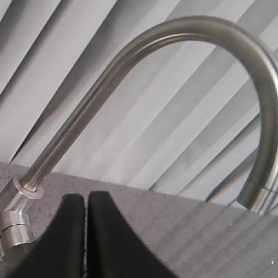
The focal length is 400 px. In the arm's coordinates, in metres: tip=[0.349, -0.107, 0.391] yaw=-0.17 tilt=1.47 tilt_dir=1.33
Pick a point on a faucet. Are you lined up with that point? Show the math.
Faucet: at (172, 32)
Spot straight below the gripper: (89, 228)
Offset right in the picture ≈ 0.073 m
Offset up in the picture ≈ 0.278 m
Picture right, in the arm's axes = (cos(yaw), sin(yaw)) = (cos(-0.17), sin(-0.17)) = (0.986, -0.169)
Picture up, in the arm's axes = (-sin(yaw), cos(yaw)) = (0.169, 0.986)
Move = offset right × picture right + offset up × picture up = 0.073 × (0.986, -0.169) + 0.278 × (0.169, 0.986) = (0.119, 0.262) m
New position = tip + move = (0.349, -0.107) + (0.119, 0.262) = (0.468, 0.155) m
Length of the move = √(0.119² + 0.262²) = 0.288 m
Lined up (within 0.02 m)? 0.288 ≥ 0.02, so no
